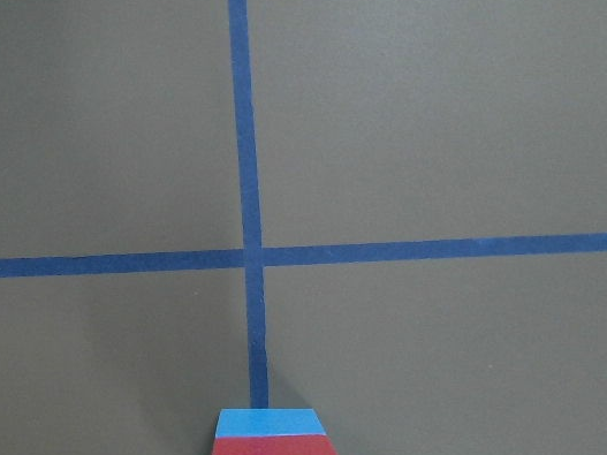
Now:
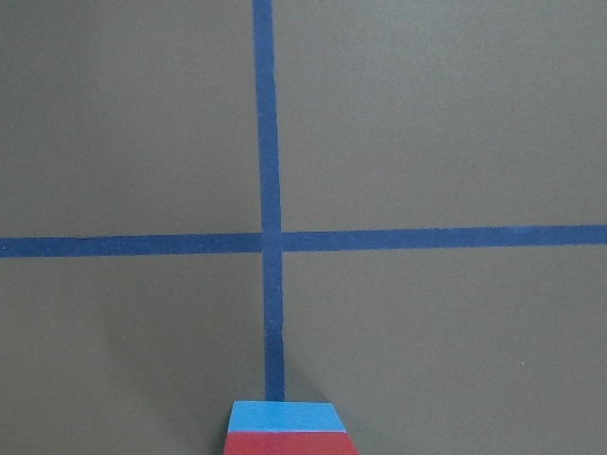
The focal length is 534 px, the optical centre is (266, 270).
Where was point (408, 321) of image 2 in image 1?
[383, 329]
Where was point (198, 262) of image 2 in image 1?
[184, 277]
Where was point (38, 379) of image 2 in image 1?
[32, 393]
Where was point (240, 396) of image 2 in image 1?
[226, 405]
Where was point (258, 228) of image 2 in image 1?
[240, 244]
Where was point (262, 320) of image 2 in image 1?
[245, 332]
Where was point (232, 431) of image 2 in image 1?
[219, 437]
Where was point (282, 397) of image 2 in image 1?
[266, 405]
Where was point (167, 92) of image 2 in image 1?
[152, 119]
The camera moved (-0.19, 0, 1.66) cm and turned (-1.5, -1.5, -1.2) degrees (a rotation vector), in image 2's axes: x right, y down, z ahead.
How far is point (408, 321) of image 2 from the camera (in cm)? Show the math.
Same point in image 1: (383, 329)
Lens distortion: small
Corrected for the turn = (383, 329) rotated by (1.5, 1.5, 1.2) degrees = (396, 318)
Disparity in x = 396 - 408 = -12 px
Pixels from centre = 396 - 266 = 130 px
Depth = (focal length * move right - pixels from centre * move ahead) / disparity = (534 * (-0.19) - 130 * 1.66) / (-12) = (-101.46 - 215.8) / (-12) = -317.26 / (-12) = 26.4 cm
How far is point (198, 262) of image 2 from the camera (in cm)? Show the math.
Same point in image 1: (184, 277)
Lens distortion: small
Corrected for the turn = (184, 277) rotated by (1.5, 1.5, 1.2) degrees = (198, 261)
Disparity in y = 261 - 262 = -1 px, too small to triangulate
Estimated depth: about 27.2 cm
